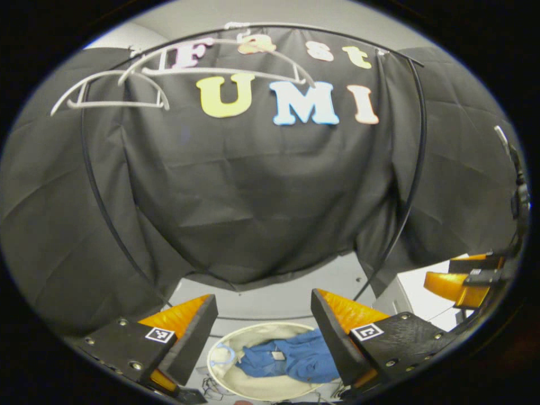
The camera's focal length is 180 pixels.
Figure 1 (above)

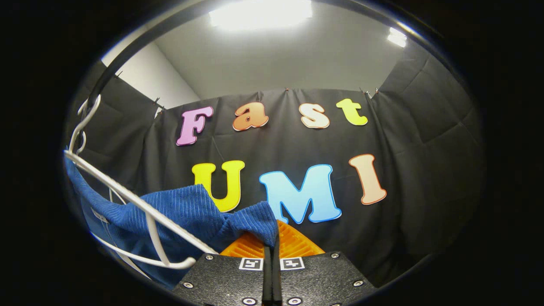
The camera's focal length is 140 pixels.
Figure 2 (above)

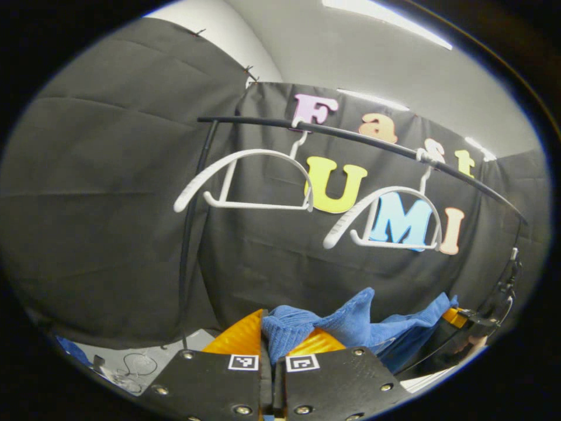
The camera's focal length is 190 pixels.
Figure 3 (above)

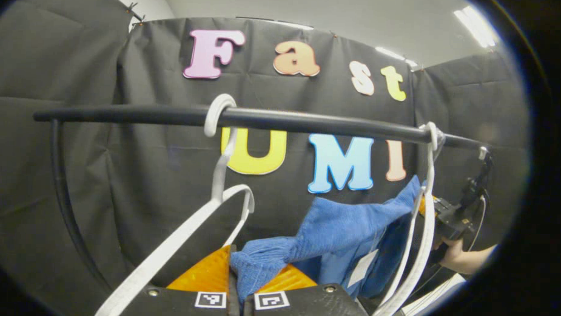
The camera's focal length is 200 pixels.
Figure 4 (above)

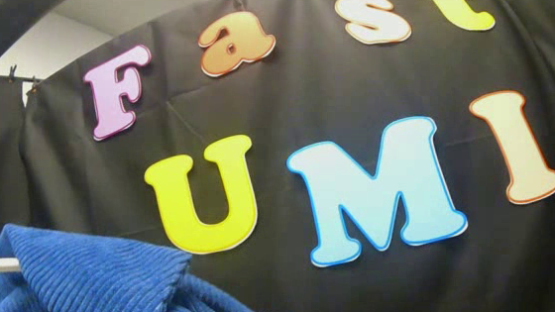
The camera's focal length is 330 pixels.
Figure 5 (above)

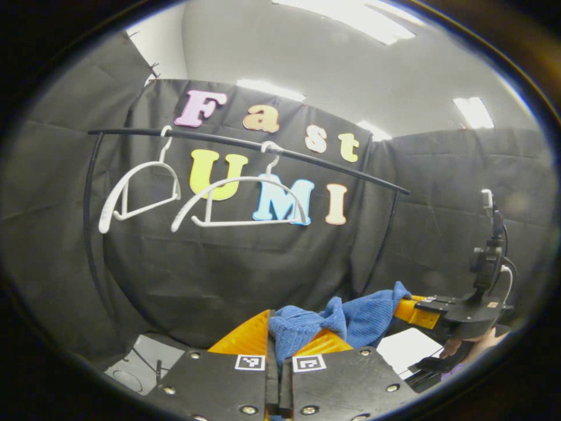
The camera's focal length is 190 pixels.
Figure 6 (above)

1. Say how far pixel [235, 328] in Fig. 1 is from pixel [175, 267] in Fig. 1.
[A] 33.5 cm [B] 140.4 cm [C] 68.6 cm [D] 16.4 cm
C
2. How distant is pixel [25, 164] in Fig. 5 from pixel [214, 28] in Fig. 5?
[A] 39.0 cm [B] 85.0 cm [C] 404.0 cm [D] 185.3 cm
B
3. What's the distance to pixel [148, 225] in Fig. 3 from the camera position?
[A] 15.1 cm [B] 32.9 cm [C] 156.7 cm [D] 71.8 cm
D
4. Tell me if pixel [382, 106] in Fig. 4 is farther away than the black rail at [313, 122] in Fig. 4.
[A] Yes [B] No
A
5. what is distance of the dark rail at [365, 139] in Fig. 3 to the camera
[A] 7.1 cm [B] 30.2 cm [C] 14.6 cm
B
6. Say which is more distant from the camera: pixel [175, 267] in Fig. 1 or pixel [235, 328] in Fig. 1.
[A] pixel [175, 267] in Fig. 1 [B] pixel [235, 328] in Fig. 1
A
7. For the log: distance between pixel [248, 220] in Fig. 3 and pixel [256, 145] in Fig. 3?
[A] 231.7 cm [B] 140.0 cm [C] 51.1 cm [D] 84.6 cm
C
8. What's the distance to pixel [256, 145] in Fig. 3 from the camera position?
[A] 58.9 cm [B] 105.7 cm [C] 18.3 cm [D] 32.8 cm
B
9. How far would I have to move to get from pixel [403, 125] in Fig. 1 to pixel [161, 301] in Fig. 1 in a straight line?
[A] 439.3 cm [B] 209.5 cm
B
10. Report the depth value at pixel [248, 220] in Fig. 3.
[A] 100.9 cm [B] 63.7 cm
A
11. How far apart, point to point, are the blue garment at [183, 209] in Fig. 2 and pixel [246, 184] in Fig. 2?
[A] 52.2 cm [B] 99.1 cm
A
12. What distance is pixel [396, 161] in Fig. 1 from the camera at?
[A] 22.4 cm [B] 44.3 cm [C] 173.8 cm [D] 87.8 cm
D
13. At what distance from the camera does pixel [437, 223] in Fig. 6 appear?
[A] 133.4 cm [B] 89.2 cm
B
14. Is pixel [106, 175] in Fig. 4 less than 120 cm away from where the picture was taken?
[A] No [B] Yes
B
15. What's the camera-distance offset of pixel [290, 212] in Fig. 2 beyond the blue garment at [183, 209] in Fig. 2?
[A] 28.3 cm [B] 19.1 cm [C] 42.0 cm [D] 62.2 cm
C
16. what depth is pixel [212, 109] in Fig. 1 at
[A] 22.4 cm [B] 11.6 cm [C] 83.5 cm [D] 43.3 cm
C
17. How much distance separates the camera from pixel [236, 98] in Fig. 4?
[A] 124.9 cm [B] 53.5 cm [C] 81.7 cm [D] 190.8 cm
C
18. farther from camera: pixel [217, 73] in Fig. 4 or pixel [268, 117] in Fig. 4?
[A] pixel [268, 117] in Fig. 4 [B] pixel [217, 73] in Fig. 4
B
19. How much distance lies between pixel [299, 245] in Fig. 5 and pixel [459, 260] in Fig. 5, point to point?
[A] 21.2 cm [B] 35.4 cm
B
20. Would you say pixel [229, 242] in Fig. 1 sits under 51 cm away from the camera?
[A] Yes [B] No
B
